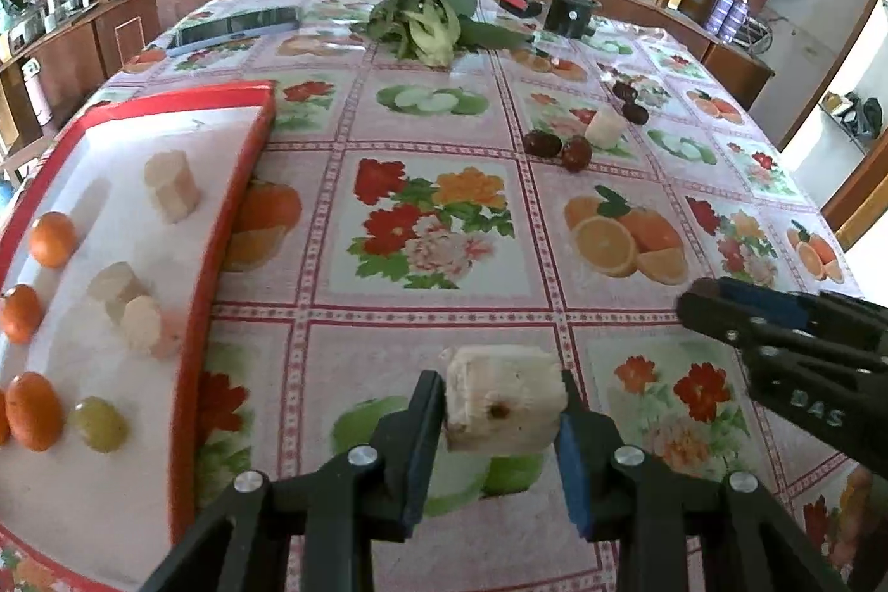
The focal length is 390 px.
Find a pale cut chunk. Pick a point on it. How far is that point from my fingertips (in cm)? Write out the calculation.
Where the fingertips would meet: at (493, 382), depth ~ 13.1 cm
Pale cut chunk: at (502, 399), depth ~ 9.8 cm
Ahead = object depth - fingertip depth = 9.8 - 13.1 = -3.3 cm
Right of the fingertips ~ 0.2 cm
Down from the fingertips ~ -0.4 cm
Distance = sqrt(ahead**2 + right**2 + down**2) = sqrt((-3.3)**2 + 0.2**2 + (-0.4)**2) = 3.3 cm
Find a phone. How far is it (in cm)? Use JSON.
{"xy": [236, 25], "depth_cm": 29.8}
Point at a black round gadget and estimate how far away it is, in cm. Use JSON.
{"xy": [570, 13], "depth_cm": 42.1}
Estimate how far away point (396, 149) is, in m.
0.232
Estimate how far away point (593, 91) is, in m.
0.352
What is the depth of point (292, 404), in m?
0.134
